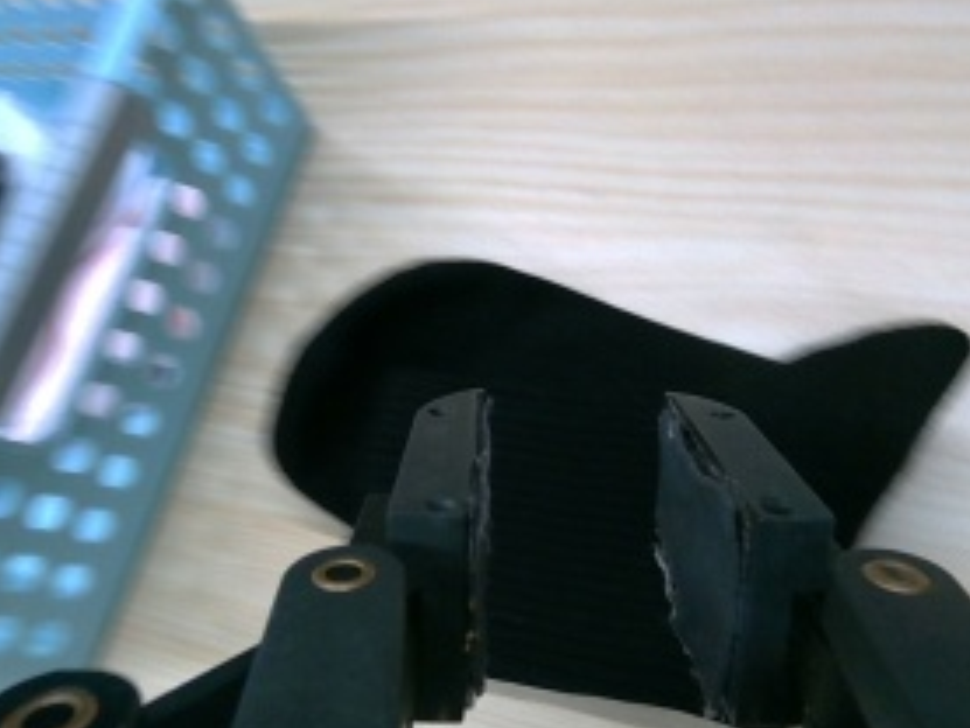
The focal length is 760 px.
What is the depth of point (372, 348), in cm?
21.3
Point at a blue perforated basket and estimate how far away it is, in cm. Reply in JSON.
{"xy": [117, 334], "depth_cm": 19.6}
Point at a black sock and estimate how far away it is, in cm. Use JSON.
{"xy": [607, 386], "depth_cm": 19.4}
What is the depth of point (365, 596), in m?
0.07
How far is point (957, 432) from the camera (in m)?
0.17
